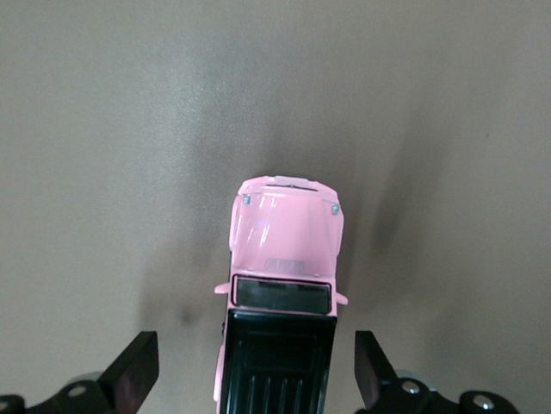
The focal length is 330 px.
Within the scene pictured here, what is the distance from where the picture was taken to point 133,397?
12.6 cm

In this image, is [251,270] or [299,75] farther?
[299,75]

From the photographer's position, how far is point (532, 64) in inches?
6.71

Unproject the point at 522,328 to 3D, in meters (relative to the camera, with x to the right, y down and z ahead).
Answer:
(0.140, 0.067, 0.190)

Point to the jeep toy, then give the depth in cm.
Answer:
(283, 297), 13.4 cm

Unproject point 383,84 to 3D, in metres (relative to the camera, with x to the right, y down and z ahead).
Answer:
(0.053, -0.064, 0.168)

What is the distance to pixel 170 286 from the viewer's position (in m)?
0.176

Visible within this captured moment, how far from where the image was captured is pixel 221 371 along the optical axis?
0.134 m

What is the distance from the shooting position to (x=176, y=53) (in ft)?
0.528

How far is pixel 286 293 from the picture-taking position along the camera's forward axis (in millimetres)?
135

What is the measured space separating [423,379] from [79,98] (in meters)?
0.238

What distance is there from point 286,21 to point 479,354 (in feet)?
0.689

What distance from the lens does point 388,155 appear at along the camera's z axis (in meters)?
0.173

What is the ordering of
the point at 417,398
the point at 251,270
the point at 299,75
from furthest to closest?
the point at 299,75 > the point at 251,270 > the point at 417,398

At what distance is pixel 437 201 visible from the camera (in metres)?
0.178

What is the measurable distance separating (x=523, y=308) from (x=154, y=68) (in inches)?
9.34

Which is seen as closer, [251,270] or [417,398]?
[417,398]

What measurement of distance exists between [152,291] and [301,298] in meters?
0.087
